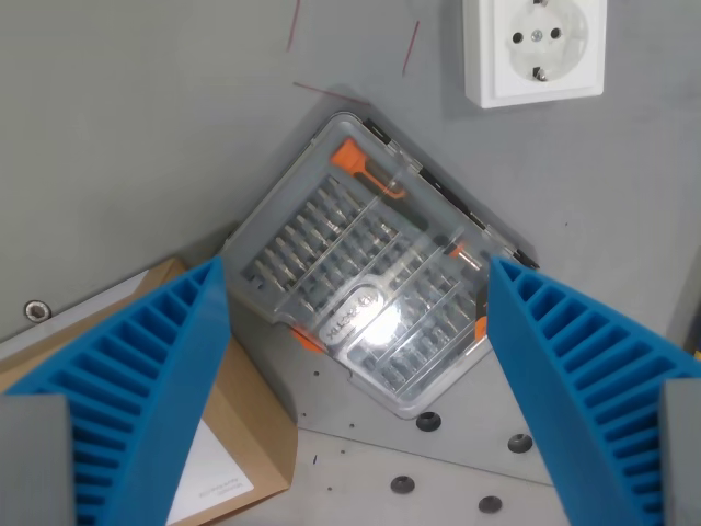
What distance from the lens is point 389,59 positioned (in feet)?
1.22

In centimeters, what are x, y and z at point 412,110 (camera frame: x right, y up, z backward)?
(3.4, 9.3, -38.5)

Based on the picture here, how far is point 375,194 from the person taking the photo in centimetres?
38.7

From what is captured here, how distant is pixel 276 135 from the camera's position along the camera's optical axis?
15.35 inches

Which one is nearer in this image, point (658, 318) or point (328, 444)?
point (658, 318)

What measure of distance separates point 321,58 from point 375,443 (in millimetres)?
273

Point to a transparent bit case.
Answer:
[367, 290]

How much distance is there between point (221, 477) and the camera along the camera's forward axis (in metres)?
0.42

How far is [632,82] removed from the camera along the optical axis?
0.38 meters

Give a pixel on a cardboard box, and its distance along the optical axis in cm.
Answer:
(236, 449), 40.8 cm

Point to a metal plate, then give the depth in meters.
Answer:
[438, 449], 0.489 meters

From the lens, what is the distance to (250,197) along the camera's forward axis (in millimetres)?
406

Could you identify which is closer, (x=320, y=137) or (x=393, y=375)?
(x=320, y=137)

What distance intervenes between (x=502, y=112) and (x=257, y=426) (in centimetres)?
24.1

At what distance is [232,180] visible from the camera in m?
0.40

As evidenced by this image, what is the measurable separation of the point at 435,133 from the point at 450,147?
1.3cm

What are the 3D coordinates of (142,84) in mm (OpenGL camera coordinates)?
(-119, 105, -377)

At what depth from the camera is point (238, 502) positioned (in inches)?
16.94

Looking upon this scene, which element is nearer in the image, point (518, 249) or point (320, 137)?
point (320, 137)

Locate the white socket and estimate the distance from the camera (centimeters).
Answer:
(535, 49), 33.9 centimeters

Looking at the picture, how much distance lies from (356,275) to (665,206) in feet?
0.64
